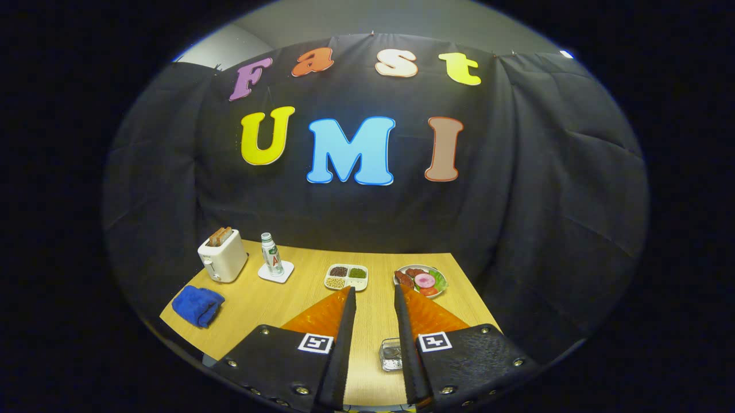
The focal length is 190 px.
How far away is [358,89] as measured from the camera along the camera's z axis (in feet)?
1.85

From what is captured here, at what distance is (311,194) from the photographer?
75.5cm

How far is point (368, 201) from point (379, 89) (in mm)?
522

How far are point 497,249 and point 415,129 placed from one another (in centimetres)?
74.1

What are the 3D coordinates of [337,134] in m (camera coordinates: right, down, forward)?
(-0.127, -0.349, 0.652)

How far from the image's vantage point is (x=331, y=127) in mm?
642

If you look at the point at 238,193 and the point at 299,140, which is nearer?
the point at 299,140

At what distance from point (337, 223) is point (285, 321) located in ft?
1.66

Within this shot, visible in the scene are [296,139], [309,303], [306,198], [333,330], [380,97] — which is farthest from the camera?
[306,198]

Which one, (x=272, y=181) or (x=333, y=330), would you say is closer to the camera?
(x=333, y=330)

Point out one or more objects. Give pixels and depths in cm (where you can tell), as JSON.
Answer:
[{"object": "blue cloth", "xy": [198, 306]}, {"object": "white divided dish", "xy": [344, 269], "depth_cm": 69.1}, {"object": "white toaster", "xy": [223, 256], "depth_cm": 51.0}, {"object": "small glinting container", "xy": [390, 354], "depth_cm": 32.0}, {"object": "square white coaster", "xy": [287, 265], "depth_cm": 68.9}, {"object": "plate", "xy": [445, 282], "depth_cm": 59.0}]

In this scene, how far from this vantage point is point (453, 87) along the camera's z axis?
54.2cm

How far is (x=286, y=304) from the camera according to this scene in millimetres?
492

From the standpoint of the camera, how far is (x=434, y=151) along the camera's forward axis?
0.66m

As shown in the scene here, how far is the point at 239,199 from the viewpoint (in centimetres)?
77.6

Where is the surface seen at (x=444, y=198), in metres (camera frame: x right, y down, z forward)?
(0.302, -0.073, 0.738)

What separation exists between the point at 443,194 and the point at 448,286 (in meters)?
0.41

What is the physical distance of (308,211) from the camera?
0.79 m
